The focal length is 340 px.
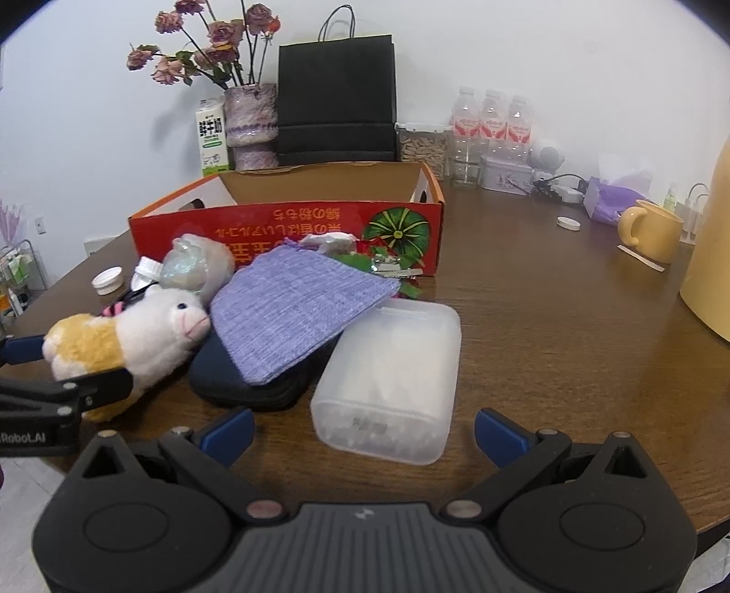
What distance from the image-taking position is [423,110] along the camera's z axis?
66.5cm

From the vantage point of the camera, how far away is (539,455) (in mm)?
74

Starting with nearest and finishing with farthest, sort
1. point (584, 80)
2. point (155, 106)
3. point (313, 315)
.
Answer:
point (313, 315)
point (584, 80)
point (155, 106)

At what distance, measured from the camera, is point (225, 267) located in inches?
10.00

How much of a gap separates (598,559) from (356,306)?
0.162 metres

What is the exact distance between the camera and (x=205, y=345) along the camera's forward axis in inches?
7.71

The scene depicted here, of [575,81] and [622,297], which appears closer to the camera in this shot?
[622,297]

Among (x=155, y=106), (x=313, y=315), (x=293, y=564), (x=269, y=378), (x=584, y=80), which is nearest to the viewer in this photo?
(x=293, y=564)

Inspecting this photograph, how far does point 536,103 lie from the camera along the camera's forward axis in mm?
597

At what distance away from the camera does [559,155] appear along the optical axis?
61.0cm

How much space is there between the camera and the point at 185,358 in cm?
19.8

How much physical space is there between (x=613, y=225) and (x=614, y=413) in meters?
0.510

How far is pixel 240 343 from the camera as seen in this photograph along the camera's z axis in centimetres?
17.9

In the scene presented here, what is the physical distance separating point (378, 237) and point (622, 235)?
0.414 metres

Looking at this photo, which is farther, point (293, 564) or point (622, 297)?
point (622, 297)

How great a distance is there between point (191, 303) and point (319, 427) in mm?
123

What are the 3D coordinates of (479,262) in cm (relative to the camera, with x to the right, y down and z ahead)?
(12.0, -7.1, 34.1)

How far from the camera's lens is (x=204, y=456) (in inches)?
2.87

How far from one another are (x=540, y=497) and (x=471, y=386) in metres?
0.149

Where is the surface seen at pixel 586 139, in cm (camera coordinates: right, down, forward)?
(54.7, -47.2, 61.4)

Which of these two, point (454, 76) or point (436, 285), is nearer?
point (436, 285)

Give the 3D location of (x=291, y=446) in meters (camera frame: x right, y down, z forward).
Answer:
(-0.039, 0.061, 0.167)

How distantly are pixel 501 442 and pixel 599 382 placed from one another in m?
0.146
